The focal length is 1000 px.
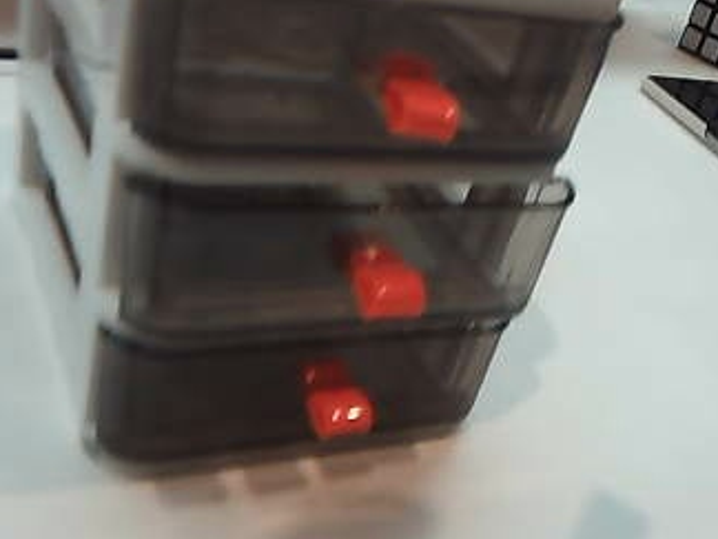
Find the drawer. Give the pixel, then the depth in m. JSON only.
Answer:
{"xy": [293, 154], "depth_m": 0.256}

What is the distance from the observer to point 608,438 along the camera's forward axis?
0.369 meters

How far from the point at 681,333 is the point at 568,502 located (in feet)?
0.471

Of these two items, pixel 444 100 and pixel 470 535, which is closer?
pixel 444 100

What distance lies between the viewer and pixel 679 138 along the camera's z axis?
0.661 meters

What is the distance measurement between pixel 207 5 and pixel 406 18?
0.050 meters

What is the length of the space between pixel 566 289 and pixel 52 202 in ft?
0.738

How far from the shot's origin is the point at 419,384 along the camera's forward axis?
32.7 centimetres

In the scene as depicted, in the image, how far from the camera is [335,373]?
1.007 feet

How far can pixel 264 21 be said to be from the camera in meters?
0.236

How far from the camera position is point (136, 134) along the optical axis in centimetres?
24.8

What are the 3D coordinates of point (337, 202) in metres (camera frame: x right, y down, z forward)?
(-0.006, -0.018, 0.270)

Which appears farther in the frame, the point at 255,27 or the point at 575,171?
the point at 575,171

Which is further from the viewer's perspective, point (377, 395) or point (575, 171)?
point (575, 171)

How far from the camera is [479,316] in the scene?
1.045 feet

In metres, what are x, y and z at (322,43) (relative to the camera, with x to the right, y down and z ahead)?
(-0.008, -0.054, 0.245)

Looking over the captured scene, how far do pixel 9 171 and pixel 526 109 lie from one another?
0.245 meters

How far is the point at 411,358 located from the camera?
0.317m
